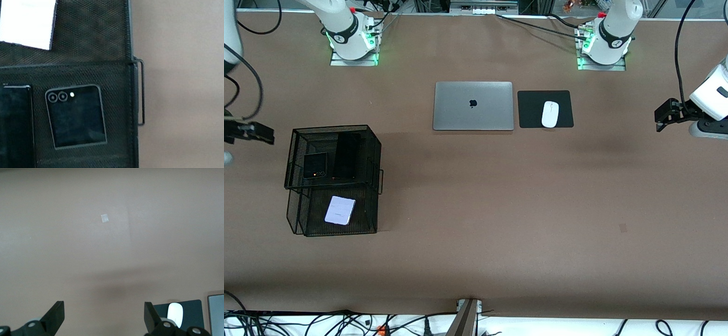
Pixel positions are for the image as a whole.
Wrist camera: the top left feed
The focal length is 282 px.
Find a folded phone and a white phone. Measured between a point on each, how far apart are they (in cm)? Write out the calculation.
Folded phone: at (75, 116), depth ≈ 49.8 cm
White phone: at (29, 3), depth ≈ 43.6 cm
Difference in the image plane ≈ 18.9 cm
Depth difference = 49.8 - 43.6 = 6.2 cm
Distance = √(difference in the image plane² + depth difference²) = √(18.9² + 6.2²) = 19.9 cm
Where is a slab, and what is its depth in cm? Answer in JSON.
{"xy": [5, 140], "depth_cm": 44.0}
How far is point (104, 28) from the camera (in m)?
0.47
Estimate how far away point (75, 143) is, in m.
0.51
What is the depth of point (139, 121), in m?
0.44
